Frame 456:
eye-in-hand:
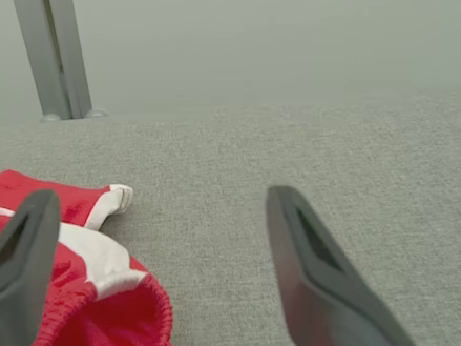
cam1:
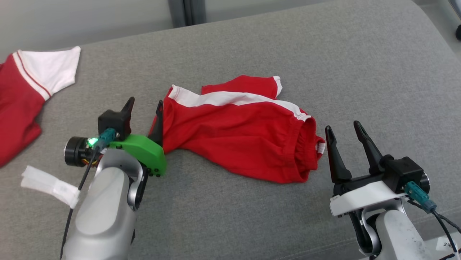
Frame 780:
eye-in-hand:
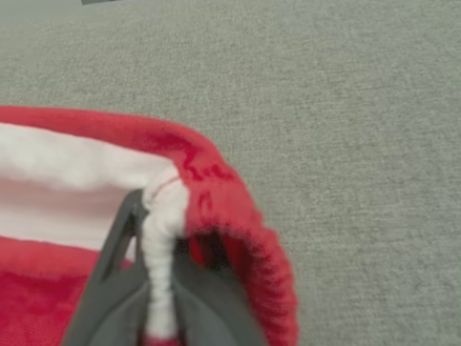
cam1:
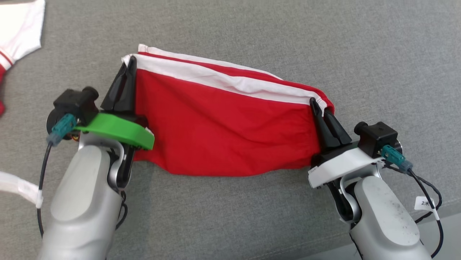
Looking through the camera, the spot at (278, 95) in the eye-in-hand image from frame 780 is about 8.8 inches away.
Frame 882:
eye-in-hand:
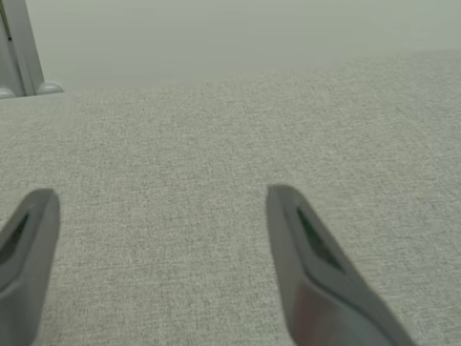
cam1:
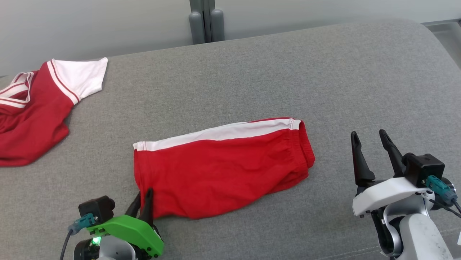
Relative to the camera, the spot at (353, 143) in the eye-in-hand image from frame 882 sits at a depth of 13.9 inches.
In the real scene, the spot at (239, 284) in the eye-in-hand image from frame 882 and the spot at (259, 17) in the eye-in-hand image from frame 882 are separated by 20.9 inches, point to point.
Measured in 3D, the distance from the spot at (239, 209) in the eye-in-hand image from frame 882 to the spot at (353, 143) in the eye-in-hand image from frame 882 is 4.0 inches.
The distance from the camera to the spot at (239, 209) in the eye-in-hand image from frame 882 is 11.7 inches.
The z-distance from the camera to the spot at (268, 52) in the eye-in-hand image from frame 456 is 28.2 inches.
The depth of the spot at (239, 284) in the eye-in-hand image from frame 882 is 10.0 inches.
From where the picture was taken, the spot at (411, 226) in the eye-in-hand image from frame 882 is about 11.5 inches away.
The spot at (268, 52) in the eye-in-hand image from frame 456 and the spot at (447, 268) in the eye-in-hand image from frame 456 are 19.6 inches apart.
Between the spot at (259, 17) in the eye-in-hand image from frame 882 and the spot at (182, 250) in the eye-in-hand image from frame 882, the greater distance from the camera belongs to the spot at (259, 17) in the eye-in-hand image from frame 882.
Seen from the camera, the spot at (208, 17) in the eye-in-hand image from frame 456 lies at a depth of 26.8 inches.
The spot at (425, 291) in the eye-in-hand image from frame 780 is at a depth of 6.0 inches.
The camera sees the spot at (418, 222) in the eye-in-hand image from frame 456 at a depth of 11.7 inches.
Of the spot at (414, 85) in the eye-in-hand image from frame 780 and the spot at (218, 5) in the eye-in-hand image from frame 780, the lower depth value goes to the spot at (414, 85) in the eye-in-hand image from frame 780.
